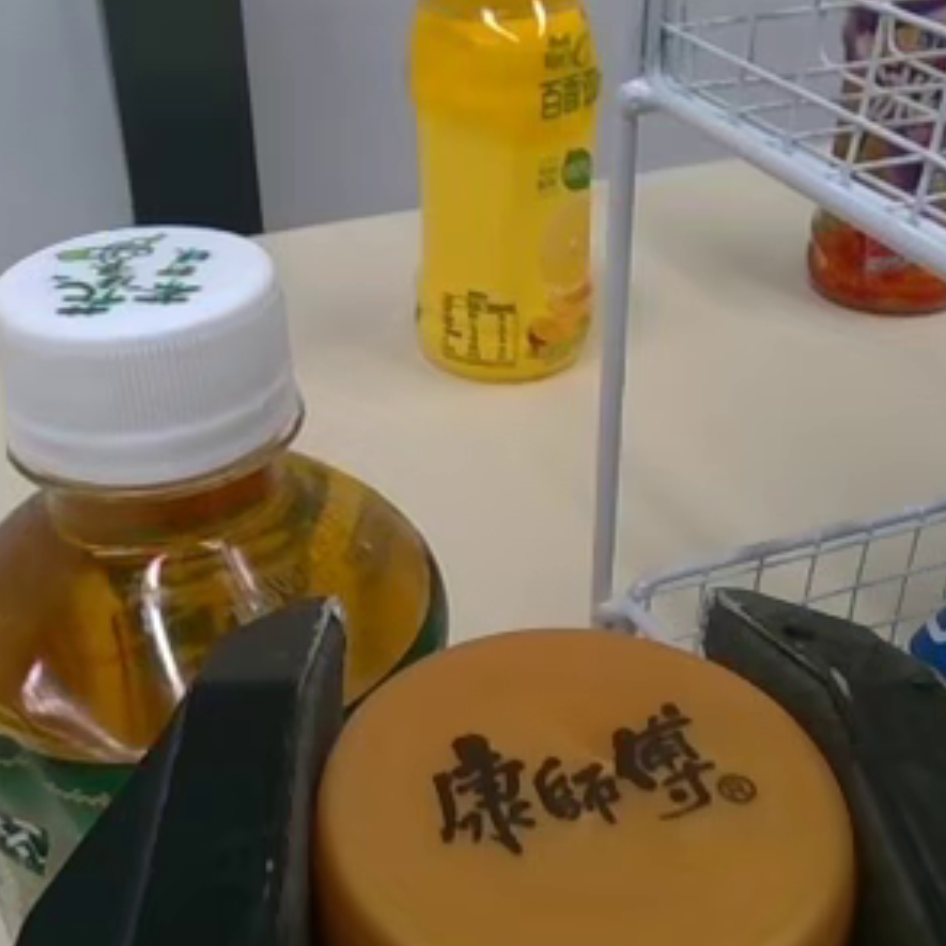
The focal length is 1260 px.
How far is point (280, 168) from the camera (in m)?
0.731
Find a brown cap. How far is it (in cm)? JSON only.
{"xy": [585, 841], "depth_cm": 6.6}
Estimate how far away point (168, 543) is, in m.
0.132
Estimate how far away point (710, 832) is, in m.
0.066
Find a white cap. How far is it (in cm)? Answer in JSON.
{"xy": [142, 338], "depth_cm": 11.4}
